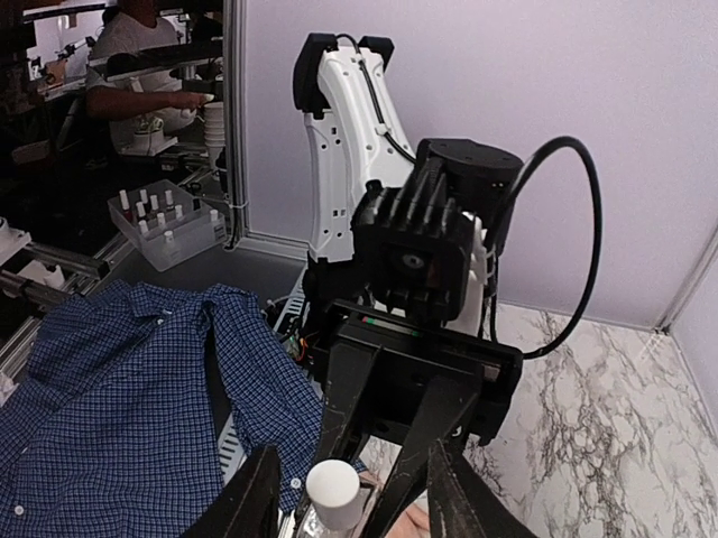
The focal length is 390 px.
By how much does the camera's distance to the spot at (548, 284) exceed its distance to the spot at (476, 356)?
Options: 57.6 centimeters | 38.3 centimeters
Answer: 57.6 centimeters
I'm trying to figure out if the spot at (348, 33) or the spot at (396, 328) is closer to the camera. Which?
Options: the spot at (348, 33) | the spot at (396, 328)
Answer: the spot at (396, 328)
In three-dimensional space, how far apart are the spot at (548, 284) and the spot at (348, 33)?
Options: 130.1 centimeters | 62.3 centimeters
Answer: 62.3 centimeters
